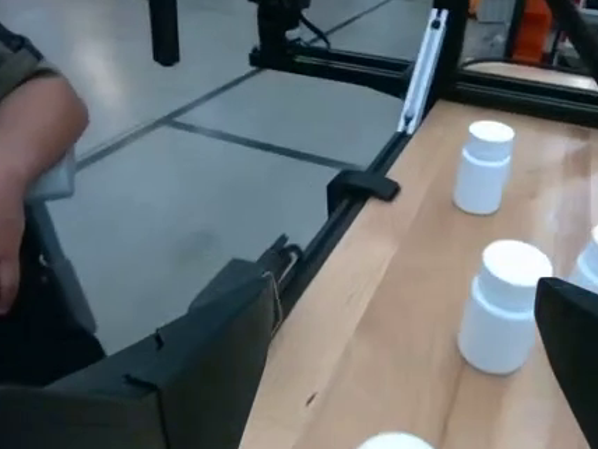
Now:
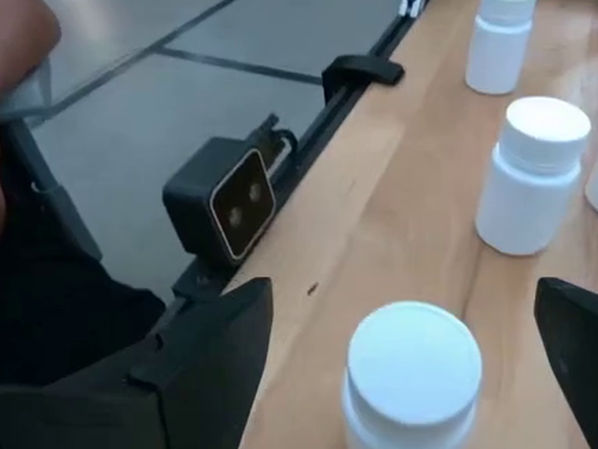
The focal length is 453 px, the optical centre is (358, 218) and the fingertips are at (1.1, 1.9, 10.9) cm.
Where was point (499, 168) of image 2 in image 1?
[477, 301]
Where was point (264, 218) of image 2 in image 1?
[272, 327]
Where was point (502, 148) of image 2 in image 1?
[480, 284]
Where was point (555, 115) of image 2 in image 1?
[523, 259]
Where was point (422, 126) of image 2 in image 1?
[414, 242]
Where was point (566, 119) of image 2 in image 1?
[532, 263]
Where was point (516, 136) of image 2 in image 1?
[490, 277]
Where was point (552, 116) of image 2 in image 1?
[520, 260]
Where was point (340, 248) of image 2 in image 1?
[337, 359]
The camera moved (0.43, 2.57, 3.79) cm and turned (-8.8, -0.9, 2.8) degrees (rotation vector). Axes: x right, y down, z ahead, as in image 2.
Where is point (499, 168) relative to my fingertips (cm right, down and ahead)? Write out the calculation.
In image 1: (477, 301)
Lens distortion: small
Without the rotation = (477, 301) rotated by (8.8, 0.9, -2.8) degrees = (485, 225)
Shift in y = 225 - 168 = 57 px
Pixels from centre = 225 - 218 = 7 px
Depth = (focal length * move down - pixels from centre * move ahead) / shift = (453 * 2.57 - 7 * 3.79) / 57 = (1164.21 - 26.53) / 57 = 1137.68 / 57 = 20.0 cm
Right of the camera = (x - centre x) * depth / focal length = (499 - 358) * 20.0 / 453 = 6.2 cm
Down from the camera = (y - centre y) * depth / focal length = (168 - 218) * 20.0 / 453 = -2.2 cm
From the fingertips = (right, down, depth) - fingertips = (6.2, -2.2, 20.0) - (1.1, 1.9, 10.9) = (5.1, -4.1, 9.1) cm
Is that point where the fingertips would close? no
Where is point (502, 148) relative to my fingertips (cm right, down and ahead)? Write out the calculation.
In image 1: (480, 284)
Lens distortion: small
Without the rotation = (480, 284) rotated by (8.8, 0.9, -2.8) degrees = (488, 208)
Shift in y = 208 - 148 = 60 px
Pixels from centre = 208 - 218 = -10 px
Depth = (focal length * move down - pixels from centre * move ahead) / shift = (453 * 2.57 - (-10) * 3.79) / 60 = (1164.21 - (-37.9)) / 60 = 1202.11 / 60 = 20.0 cm
Right of the camera = (x - centre x) * depth / focal length = (502 - 358) * 20.0 / 453 = 6.4 cm
Down from the camera = (y - centre y) * depth / focal length = (148 - 218) * 20.0 / 453 = -3.1 cm
From the fingertips = (right, down, depth) - fingertips = (6.4, -3.1, 20.0) - (1.1, 1.9, 10.9) = (5.3, -5.0, 9.1) cm
Is that point where the fingertips would close? no
